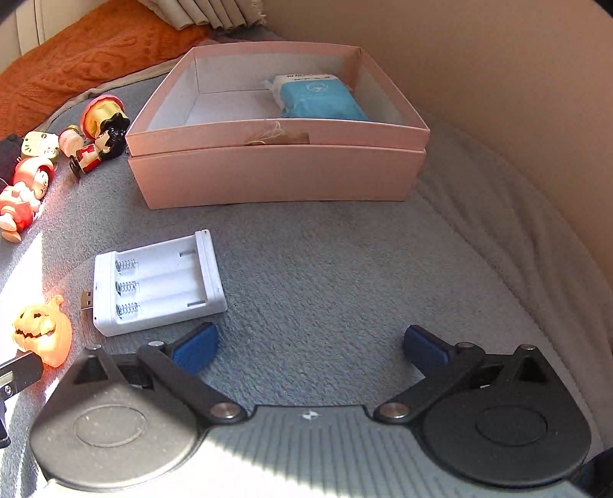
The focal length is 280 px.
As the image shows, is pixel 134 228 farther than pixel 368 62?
No

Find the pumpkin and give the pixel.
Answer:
(40, 331)

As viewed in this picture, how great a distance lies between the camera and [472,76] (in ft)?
0.75

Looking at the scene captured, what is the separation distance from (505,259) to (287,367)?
18.1 cm

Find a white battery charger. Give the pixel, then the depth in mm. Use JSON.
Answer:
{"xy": [159, 282], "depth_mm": 145}

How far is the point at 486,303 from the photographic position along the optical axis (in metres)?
0.17

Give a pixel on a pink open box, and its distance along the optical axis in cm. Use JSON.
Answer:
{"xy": [275, 172], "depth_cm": 17.6}

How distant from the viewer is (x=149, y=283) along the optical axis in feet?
0.47

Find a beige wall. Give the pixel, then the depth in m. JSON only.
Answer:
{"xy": [517, 95], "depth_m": 0.200}

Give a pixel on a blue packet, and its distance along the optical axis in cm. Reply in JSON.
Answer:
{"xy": [318, 98], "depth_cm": 21.8}

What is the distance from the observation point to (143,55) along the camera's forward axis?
32.4cm

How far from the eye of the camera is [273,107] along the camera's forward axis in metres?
0.28

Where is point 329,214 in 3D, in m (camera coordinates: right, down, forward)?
(0.013, -0.030, 0.197)

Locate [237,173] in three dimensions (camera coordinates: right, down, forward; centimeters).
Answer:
(-4.6, -5.4, 17.3)

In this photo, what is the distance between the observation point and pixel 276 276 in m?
0.17

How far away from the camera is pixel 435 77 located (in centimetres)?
26.7

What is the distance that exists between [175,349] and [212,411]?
0.04 m

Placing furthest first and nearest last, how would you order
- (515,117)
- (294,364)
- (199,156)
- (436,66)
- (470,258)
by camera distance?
(436,66) > (515,117) > (470,258) > (199,156) > (294,364)

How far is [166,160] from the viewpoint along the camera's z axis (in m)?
0.15

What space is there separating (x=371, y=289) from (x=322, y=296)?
0.098ft

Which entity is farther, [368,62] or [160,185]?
[368,62]

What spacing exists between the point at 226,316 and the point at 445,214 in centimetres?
17.8
